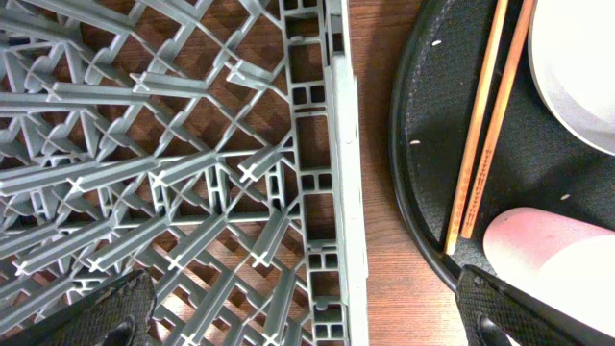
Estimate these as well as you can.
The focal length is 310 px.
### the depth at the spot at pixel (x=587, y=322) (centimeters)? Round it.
18 centimeters

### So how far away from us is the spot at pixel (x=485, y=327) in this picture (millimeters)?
83 millimeters

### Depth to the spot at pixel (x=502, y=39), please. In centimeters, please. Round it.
22 centimeters

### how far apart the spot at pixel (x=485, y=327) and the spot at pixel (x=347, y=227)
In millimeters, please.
86 millimeters

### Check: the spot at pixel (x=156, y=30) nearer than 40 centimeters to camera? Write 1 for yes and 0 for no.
1

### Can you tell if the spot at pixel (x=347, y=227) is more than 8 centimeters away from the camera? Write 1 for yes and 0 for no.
1

